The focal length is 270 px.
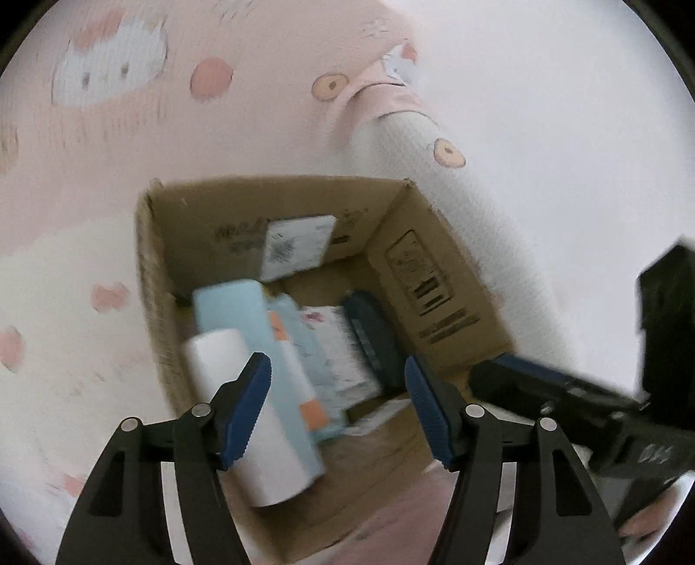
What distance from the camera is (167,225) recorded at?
17.0cm

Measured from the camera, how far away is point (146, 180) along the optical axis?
0.983 ft

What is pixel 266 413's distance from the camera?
177mm

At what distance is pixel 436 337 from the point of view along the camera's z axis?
30.9cm

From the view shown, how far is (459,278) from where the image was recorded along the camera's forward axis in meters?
0.283

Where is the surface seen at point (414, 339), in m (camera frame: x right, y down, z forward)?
(0.093, 0.065, 0.336)

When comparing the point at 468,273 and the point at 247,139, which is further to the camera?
the point at 247,139

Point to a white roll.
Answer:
(226,361)

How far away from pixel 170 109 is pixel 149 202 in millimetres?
245

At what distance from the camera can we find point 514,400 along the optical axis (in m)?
0.155

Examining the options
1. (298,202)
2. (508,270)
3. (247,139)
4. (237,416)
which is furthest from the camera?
(247,139)

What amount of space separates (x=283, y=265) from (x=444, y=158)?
276mm

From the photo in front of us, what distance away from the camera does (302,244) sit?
0.986 ft

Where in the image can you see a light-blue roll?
(235, 313)

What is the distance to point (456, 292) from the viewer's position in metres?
0.287

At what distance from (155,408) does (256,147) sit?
0.405 m

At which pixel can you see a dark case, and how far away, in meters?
(374, 335), 0.362 meters

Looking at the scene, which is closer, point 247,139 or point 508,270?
point 508,270

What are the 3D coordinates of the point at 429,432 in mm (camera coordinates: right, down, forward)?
(30, 49, 79)

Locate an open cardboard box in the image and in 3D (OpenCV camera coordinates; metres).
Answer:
(439, 278), at (0.114, -0.012, 0.303)

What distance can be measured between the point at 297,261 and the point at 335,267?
0.097 meters
